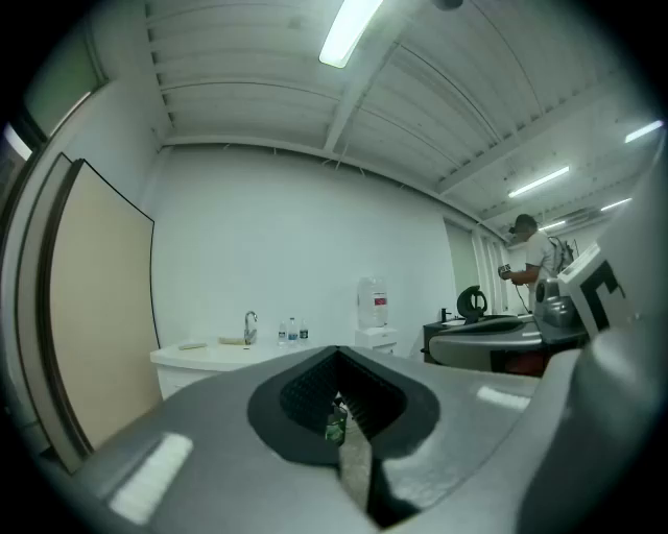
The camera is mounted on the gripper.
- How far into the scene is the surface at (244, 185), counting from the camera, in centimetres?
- 134.8 cm from the camera.
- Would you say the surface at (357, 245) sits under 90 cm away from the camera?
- No.
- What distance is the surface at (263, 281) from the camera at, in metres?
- Its depth is about 1.247 m.
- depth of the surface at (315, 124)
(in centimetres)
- The camera is 137.2 cm from the surface at (315, 124).
